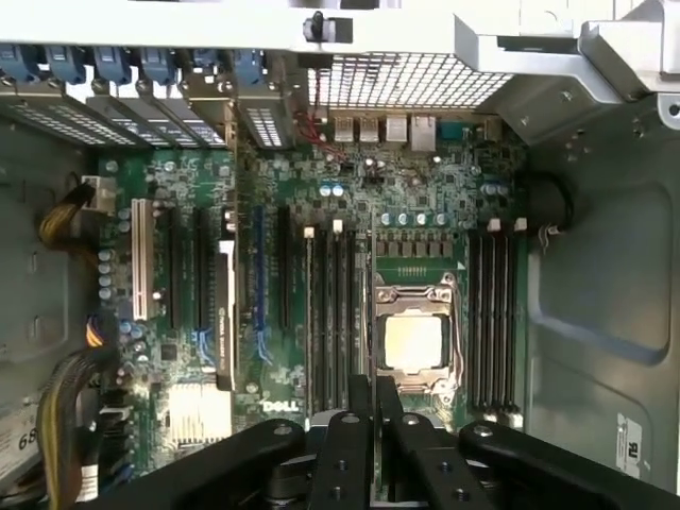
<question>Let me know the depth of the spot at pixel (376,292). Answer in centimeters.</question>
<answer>31</answer>
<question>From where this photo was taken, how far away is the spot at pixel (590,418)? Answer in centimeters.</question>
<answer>25</answer>
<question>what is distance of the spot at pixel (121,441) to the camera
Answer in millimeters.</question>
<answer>303</answer>
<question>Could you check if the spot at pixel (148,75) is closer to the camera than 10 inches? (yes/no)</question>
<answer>Yes</answer>
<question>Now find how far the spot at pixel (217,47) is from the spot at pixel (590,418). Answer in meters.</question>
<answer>0.28</answer>
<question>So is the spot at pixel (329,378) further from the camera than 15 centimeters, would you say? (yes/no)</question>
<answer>Yes</answer>
